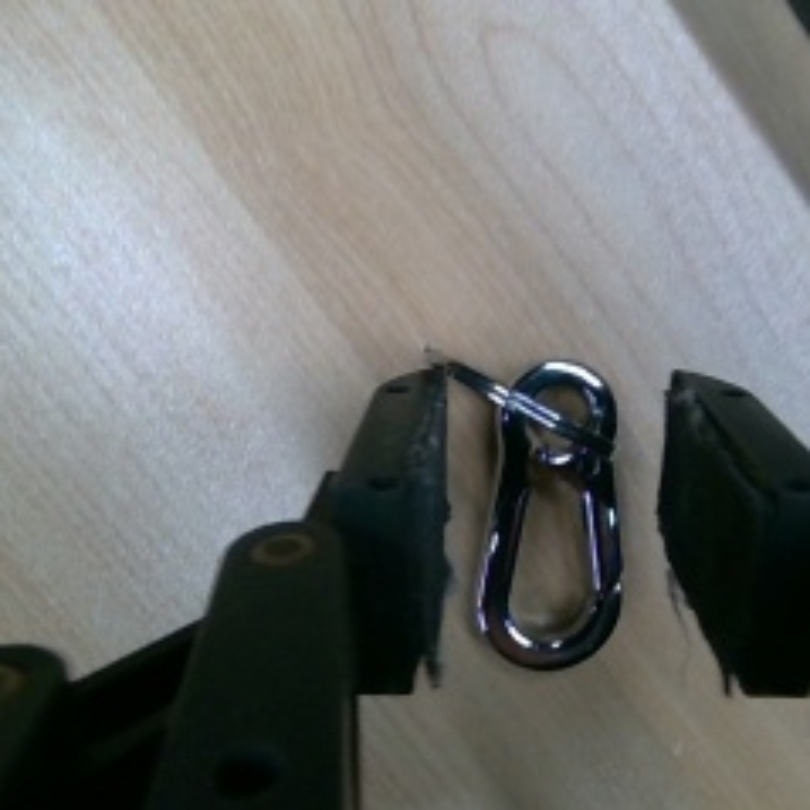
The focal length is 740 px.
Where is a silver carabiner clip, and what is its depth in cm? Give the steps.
Location: (581, 462)
Edges: (523, 379), (574, 662)
Size in pixels = sqrt((574 - 523)^2 + (662 - 379)^2) = 288 px
Real size ≈ 4.6 cm
Distance = focal length * real size / size in pixels = 740 * 4.6 / 288 = 11.8 cm
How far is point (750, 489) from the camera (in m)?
0.074
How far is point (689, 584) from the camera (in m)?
0.089
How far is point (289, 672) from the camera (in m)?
0.056
